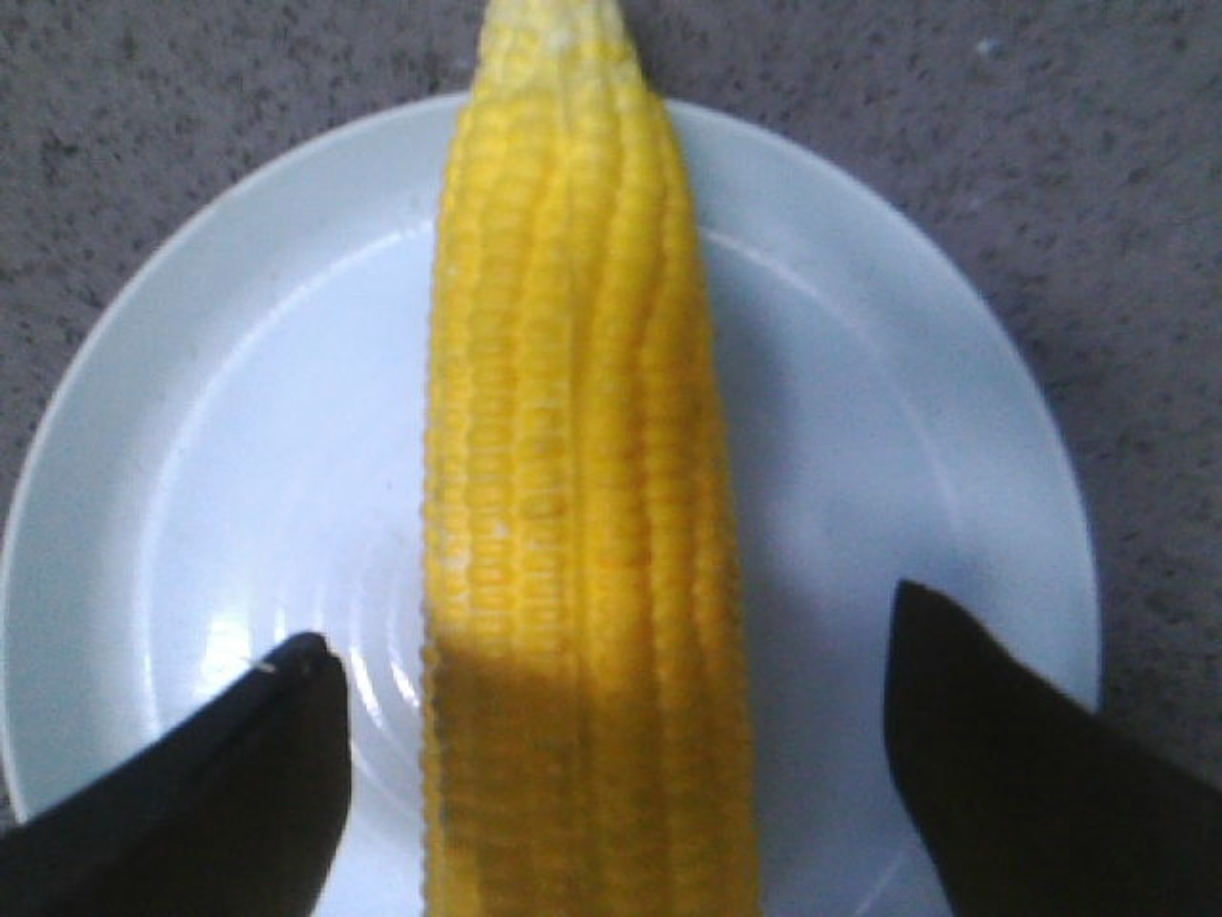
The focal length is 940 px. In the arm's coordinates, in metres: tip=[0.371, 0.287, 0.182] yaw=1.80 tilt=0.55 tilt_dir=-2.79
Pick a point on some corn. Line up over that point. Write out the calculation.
Corn: at (575, 478)
Going straight down, the gripper lands at: (632, 689)
Offset right in the picture ≈ -0.007 m
Offset up in the picture ≈ 0.028 m
Picture right, in the arm's axes = (cos(yaw), sin(yaw)) = (cos(1.80), sin(1.80)) = (-0.227, 0.974)
Picture up, in the arm's axes = (-sin(yaw), cos(yaw)) = (-0.974, -0.227)
Move = offset right · picture right + offset up · picture up = -0.007 · (-0.227, 0.974) + 0.028 · (-0.974, -0.227) = (-0.026, -0.013) m
New position = tip + move = (0.371, 0.287) + (-0.026, -0.013) = (0.345, 0.274) m
Distance to move = √((-0.026)² + (-0.013)²) = 0.029 m
Lined up to begin with (within 0.02 m)? 0.029 ≥ 0.02, so no
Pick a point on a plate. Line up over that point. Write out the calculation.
Plate: at (249, 438)
Going straight down, the gripper lands at: (632, 689)
Offset right in the picture ≈ -0.074 m
Offset up in the picture ≈ 0.044 m
Picture right, in the arm's axes = (cos(yaw), sin(yaw)) = (cos(1.80), sin(1.80)) = (-0.227, 0.974)
Picture up, in the arm's axes = (-sin(yaw), cos(yaw)) = (-0.974, -0.227)
Move = offset right · picture right + offset up · picture up = -0.074 · (-0.227, 0.974) + 0.044 · (-0.974, -0.227) = (-0.026, -0.082) m
New position = tip + move = (0.371, 0.287) + (-0.026, -0.082) = (0.345, 0.205) m
Distance to move = √((-0.026)² + (-0.082)²) = 0.086 m
Lined up to begin with (within 0.02 m)? 0.086 ≥ 0.02, so no
